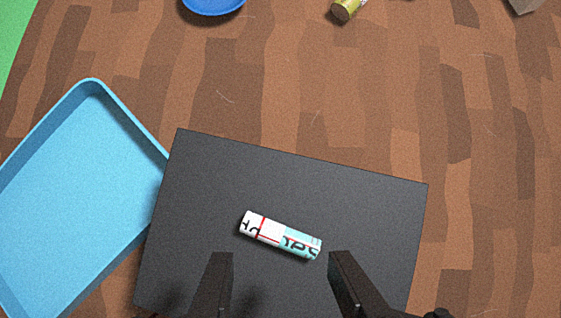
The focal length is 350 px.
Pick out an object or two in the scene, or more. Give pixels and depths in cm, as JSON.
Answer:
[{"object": "tray", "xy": [65, 207], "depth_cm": 30.2}, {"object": "box", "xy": [264, 271], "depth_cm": 21.3}, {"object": "battery", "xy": [280, 236], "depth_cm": 20.5}]

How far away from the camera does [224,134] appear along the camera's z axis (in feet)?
1.085

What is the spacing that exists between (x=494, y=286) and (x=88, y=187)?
439mm

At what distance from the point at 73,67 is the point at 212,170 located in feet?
0.816

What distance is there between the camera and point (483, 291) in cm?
31.0

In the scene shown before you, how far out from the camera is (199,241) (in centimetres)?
21.5

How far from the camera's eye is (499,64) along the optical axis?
0.369m

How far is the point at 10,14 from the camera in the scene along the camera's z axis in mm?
1059

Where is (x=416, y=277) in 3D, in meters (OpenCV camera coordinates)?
(0.135, 0.117, 0.311)

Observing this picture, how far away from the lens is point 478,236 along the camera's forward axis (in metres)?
0.322

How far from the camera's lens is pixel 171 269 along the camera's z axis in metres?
0.210

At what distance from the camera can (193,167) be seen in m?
0.225

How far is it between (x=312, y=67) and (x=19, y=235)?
36.6cm

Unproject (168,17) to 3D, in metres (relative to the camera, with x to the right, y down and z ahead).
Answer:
(-0.127, -0.162, 0.356)

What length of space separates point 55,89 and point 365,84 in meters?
0.347
